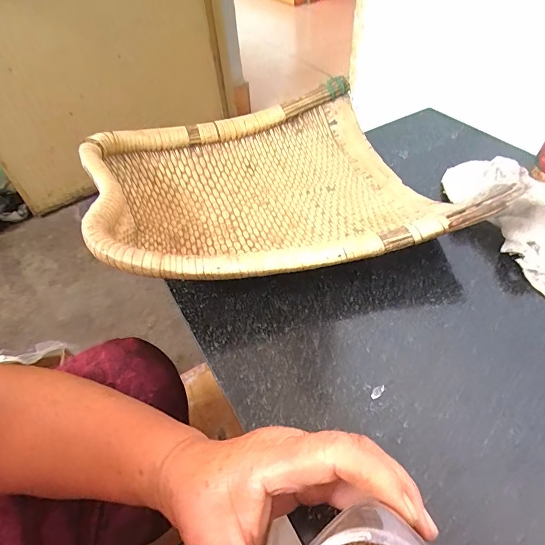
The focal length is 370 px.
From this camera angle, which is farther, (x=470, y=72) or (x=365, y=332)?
(x=470, y=72)

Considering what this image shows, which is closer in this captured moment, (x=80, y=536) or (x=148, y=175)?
(x=80, y=536)

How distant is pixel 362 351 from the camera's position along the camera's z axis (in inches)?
13.63

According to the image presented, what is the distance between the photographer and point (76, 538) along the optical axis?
33.7 cm

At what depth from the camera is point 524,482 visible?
0.859 ft

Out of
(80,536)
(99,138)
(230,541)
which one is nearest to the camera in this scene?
(230,541)

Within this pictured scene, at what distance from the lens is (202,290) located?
0.418 meters

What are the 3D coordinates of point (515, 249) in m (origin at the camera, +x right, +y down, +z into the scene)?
(0.253, -0.024, 0.390)

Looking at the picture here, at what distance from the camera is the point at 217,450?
230 millimetres

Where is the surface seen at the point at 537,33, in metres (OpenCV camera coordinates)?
(0.600, -0.541, 0.846)

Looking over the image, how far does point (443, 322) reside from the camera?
0.361 metres

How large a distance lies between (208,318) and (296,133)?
0.351 m

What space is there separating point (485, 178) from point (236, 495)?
45.9 centimetres

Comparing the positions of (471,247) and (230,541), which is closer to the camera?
(230,541)

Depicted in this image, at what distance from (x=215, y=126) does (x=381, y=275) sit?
1.155 feet

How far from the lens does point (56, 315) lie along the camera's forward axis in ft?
3.656

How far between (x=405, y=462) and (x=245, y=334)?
0.177 metres

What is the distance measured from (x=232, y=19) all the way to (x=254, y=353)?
2266 mm

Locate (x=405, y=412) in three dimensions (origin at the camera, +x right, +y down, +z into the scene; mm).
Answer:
(108, 114, 305)

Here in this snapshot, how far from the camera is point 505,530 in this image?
0.803 ft

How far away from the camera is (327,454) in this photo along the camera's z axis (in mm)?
188

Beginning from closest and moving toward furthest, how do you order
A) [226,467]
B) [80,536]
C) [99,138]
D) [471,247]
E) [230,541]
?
[230,541] < [226,467] < [80,536] < [471,247] < [99,138]

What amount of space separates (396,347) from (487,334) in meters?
0.084
